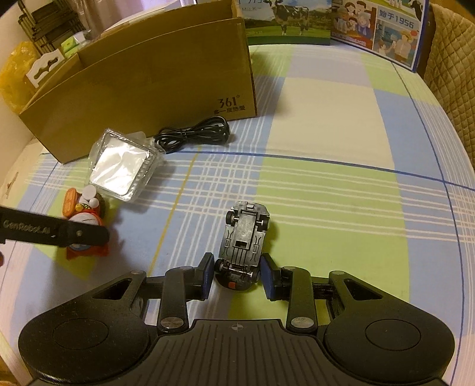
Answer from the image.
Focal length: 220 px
Question: how big is the toy located at (236, 267) lengthwise
(Unit: cm)
Answer: 6.1

Question: Jaw opening for the toy located at (236, 267)? (Unit: cm)
Answer: 2.6

Question: What's the depth of the toy located at (236, 267) in this frame? (Unit: cm)
Answer: 13.8

Question: For the log: distance between the brown cardboard box located at (177, 67) and the toy located at (236, 267)? (Unit: cm)
Answer: 19.5

Question: What is the distance between the camera and the brown cardboard box located at (177, 67)? (Unit: cm)
Answer: 18.8

